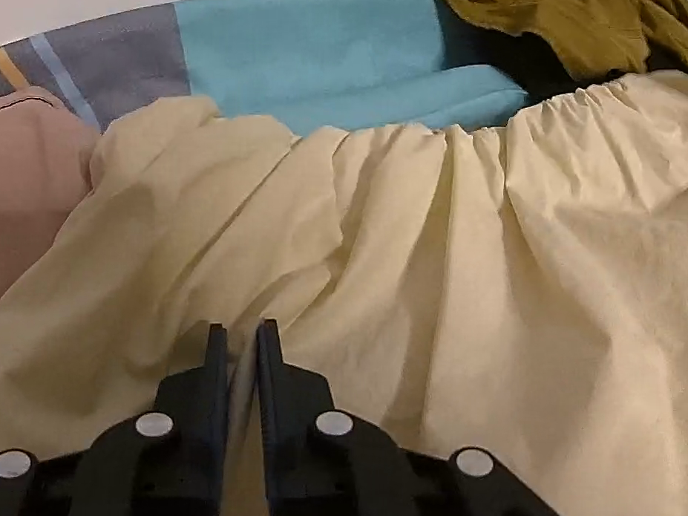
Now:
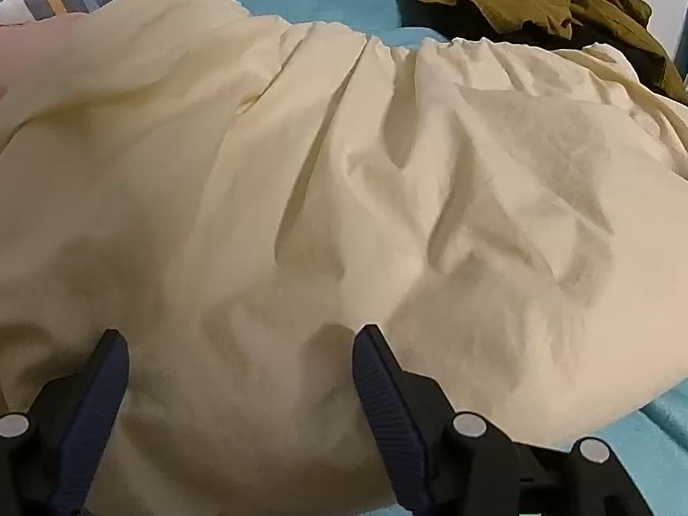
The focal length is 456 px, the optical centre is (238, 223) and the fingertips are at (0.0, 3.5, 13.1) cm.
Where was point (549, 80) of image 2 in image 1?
[657, 169]
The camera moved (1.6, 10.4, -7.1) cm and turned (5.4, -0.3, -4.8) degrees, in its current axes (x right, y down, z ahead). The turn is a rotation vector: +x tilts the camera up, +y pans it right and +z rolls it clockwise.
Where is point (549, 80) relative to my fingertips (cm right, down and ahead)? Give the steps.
In image 1: (657, 169)
Lens distortion: too large to triangulate
Depth by eye: about 22.7 cm
Right of the camera: about 19.5 cm
Down from the camera: about -9.0 cm
Offset = (right, down, depth) - fingertips = (19.5, -9.0, 22.7) - (0.0, 3.5, 13.1) = (19.5, -12.5, 9.6) cm
Between the fingers? no
